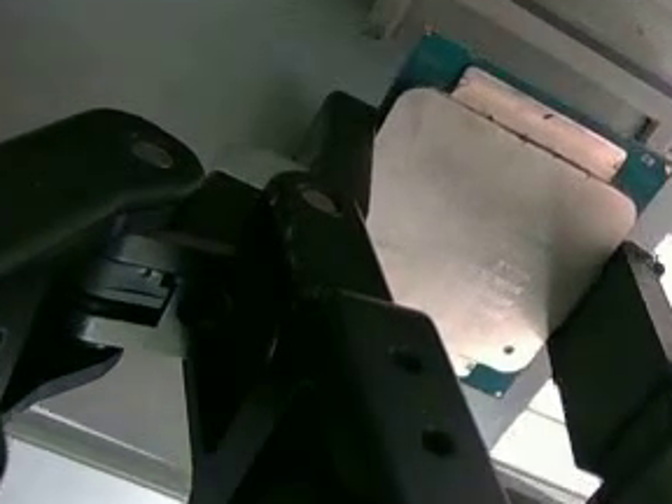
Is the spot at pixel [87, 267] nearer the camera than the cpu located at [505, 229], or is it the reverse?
the spot at pixel [87, 267]
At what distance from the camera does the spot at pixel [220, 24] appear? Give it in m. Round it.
~0.17 metres
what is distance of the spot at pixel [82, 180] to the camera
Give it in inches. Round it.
~4 inches
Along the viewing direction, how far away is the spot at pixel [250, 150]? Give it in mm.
~181 millimetres
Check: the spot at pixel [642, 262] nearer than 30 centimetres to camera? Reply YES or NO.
YES
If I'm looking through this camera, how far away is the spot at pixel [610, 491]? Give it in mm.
~122 millimetres
